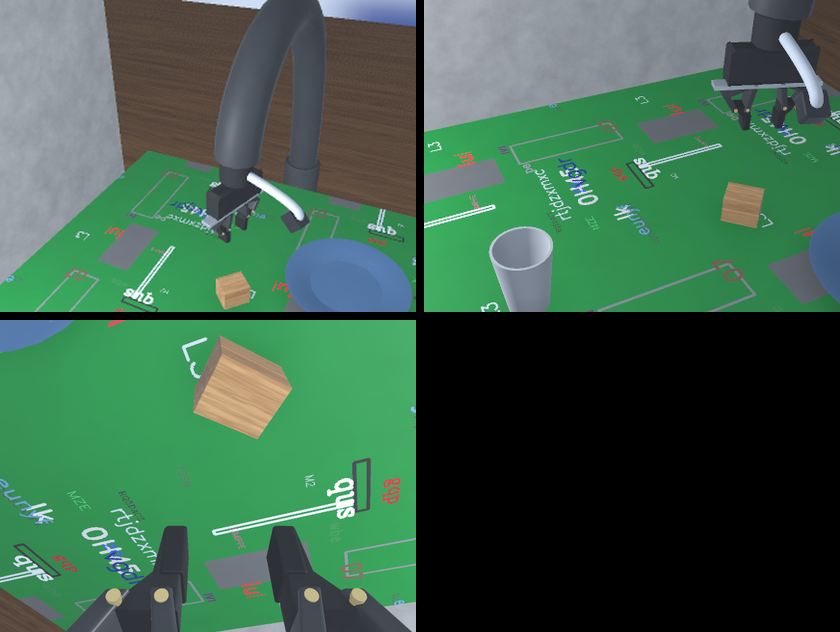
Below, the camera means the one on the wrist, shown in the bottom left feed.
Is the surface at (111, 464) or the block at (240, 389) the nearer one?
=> the block at (240, 389)
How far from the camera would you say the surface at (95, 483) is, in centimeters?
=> 28.8 cm
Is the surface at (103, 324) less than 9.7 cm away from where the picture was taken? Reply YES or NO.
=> NO
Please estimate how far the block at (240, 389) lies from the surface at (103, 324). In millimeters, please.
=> 100 mm
